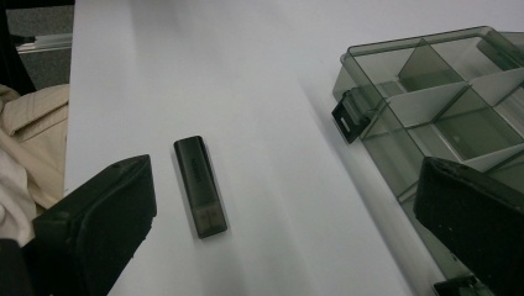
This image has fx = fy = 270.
If the beige sleeve located at 25,136 stays put and the stick located at 199,185 is nudged sideways toward it, is the stick located at 199,185 nudged left or right?
left
If the picture were gradually cropped from its right side, which of the beige sleeve located at 25,136 or the stick located at 199,185 would survive longer?
the beige sleeve
Would the stick located at 199,185 need a longer hook than the beige sleeve located at 25,136 to pull it in to the camera?
no
